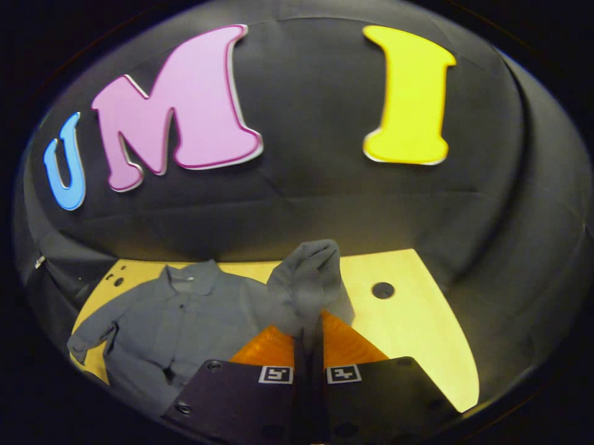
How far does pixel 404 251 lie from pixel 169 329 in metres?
0.653

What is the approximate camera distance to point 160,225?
0.403 meters

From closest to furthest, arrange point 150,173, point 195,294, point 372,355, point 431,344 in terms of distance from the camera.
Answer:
point 372,355
point 431,344
point 150,173
point 195,294

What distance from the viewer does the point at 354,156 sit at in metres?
0.316

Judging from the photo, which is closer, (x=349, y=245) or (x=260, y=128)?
(x=260, y=128)

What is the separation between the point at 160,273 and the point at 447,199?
0.853 meters

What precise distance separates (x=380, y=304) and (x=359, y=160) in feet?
1.064

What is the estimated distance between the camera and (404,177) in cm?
34.4

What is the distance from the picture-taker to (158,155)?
0.933 feet

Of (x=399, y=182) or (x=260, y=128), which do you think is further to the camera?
(x=399, y=182)

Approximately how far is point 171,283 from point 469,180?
34.48 inches

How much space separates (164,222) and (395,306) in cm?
55.5

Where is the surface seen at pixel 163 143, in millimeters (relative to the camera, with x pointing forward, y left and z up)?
(272, 244, 164)

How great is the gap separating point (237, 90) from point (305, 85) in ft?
0.346

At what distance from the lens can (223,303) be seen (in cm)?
39.7

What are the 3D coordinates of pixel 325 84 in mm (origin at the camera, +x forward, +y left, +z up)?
(231, -41, 239)

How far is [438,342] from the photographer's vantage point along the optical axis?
22.4 cm

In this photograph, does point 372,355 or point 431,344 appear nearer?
point 372,355

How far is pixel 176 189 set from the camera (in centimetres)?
33.6

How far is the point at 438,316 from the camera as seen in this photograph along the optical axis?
0.278m

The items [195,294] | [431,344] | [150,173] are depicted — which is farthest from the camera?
[195,294]

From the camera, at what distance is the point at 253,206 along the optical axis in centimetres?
37.9

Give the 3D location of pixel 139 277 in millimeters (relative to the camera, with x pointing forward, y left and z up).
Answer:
(514, 564, -217)
